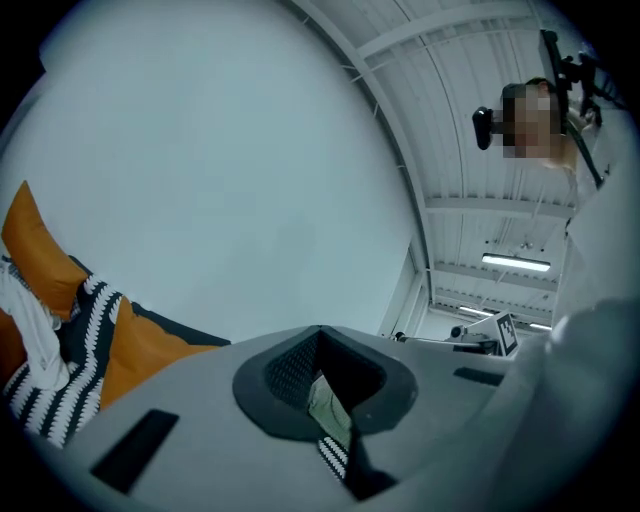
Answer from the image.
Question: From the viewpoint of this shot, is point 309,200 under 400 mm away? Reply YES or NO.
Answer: NO

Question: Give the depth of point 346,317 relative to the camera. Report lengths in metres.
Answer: 1.140 m

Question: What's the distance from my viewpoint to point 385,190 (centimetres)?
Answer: 136.1 cm

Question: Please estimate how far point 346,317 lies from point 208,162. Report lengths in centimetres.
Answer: 127.7 cm

